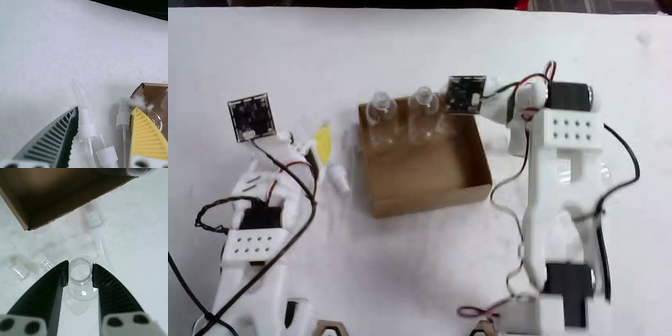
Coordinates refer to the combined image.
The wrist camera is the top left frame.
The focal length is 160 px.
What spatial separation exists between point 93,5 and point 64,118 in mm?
313

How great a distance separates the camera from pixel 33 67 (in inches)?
9.70

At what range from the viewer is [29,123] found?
20.0cm

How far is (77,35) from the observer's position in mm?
296

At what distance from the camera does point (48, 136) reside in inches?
3.78

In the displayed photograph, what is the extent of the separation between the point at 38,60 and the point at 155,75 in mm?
197

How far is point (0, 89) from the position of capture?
219mm

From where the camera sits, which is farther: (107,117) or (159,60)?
(159,60)

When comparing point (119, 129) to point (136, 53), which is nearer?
point (119, 129)

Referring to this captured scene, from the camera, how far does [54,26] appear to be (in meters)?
0.302

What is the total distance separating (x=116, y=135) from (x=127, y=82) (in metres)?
0.091

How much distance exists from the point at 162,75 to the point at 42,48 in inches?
8.34

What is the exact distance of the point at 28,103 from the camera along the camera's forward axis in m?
0.213

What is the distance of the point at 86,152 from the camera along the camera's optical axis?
7.47 inches

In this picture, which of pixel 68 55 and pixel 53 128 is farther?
pixel 68 55

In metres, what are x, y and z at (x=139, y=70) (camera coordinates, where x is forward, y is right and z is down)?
(0.270, 0.097, -0.023)

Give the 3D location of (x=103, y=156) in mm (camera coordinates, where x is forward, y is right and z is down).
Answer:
(176, 21, 81)
